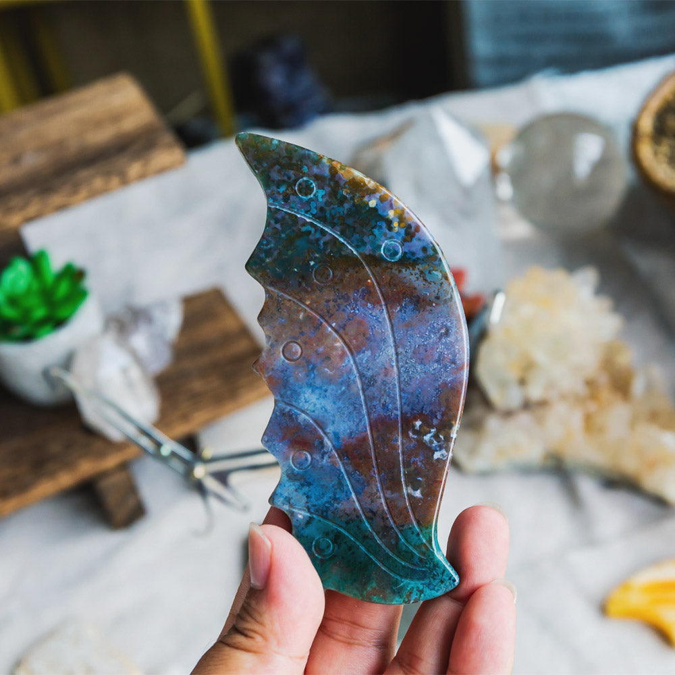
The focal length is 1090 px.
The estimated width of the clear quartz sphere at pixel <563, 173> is 5.6 cm.
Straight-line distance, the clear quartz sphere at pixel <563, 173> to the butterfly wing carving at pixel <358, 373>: 22.4 cm.
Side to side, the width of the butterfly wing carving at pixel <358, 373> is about 4.9 cm.
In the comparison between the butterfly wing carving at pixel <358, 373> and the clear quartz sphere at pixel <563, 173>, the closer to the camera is the butterfly wing carving.
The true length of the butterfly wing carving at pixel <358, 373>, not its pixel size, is 11.1 cm.
